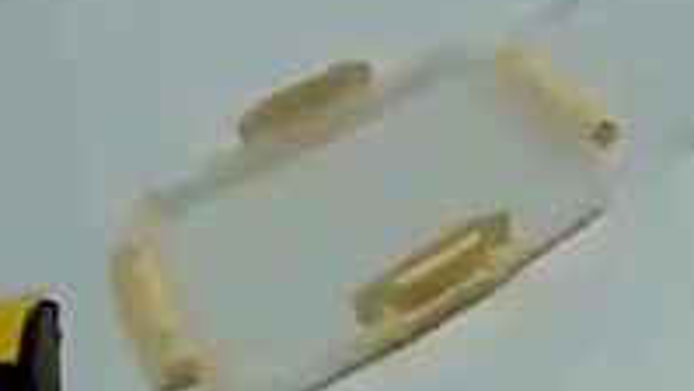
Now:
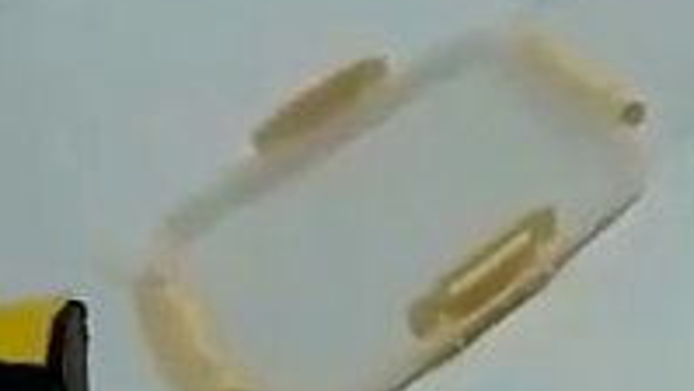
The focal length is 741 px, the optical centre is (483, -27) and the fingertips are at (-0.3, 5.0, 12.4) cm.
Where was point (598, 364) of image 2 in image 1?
[540, 368]
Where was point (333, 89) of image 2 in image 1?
[315, 87]
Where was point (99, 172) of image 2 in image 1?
[95, 152]
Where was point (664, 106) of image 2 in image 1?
[636, 128]
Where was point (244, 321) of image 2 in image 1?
[208, 298]
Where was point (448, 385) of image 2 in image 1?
[396, 373]
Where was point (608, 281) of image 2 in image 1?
[564, 287]
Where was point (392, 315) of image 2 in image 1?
[341, 302]
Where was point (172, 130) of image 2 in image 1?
[167, 114]
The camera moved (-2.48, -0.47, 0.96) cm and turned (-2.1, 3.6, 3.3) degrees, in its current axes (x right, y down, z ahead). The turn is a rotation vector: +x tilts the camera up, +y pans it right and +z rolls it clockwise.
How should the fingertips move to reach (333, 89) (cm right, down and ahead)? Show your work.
Same point in image 1: (315, 87)
Lens distortion: small
Corrected for the turn = (315, 87) rotated by (2.1, -3.6, -3.3) degrees = (273, 72)
Shift in x = 273 - 333 = -60 px
Pixels from centre = 273 - 483 = -210 px
Depth = (focal length * move right - pixels from centre * move ahead) / shift = (741 * (-2.48) - (-210) * 0.96) / (-60) = (-1837.68 - (-201.6)) / (-60) = -1636.08 / (-60) = 27.3 cm
Right of the camera ≈ -5.7 cm
Down from the camera ≈ 4.3 cm
From the fingertips = (right, down, depth) - fingertips = (-5.7, 4.3, 27.3) - (-0.3, 5.0, 12.4) = (-5.4, -0.7, 14.9) cm
Would the fingertips close on that exact spot? no
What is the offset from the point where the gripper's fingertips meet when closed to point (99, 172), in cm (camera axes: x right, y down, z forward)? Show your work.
Same point in image 1: (95, 152)
Lens distortion: noticeable, but triangulation still works here
Corrected for the turn = (95, 152) rotated by (2.1, -3.6, -3.3) degrees = (48, 153)
Shift in x = 48 - 99 = -51 px
Pixels from centre = 48 - 483 = -435 px
Depth = (focal length * move right - pixels from centre * move ahead) / shift = (741 * (-2.48) - (-435) * 0.96) / (-51) = (-1837.68 - (-417.6)) / (-51) = -1420.08 / (-51) = 27.8 cm
Right of the camera ≈ -16.4 cm
Down from the camera ≈ 8.5 cm
From the fingertips = (right, down, depth) - fingertips = (-16.4, 8.5, 27.8) - (-0.3, 5.0, 12.4) = (-16.1, 3.5, 15.4) cm
Would the fingertips close on that exact spot? no
